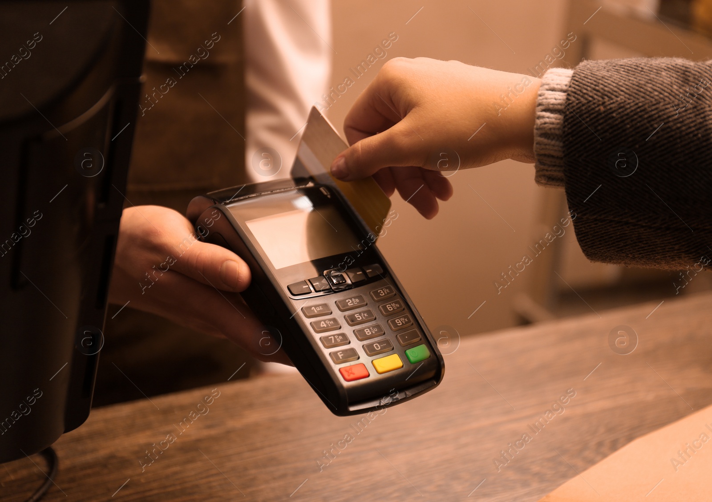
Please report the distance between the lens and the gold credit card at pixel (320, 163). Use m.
About 0.624 m

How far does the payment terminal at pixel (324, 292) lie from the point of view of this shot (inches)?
About 22.0 in

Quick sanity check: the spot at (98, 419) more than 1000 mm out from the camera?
Nope

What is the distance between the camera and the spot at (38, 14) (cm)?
About 38.8 cm

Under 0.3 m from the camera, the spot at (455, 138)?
Nope

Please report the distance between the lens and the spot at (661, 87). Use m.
About 0.531 m

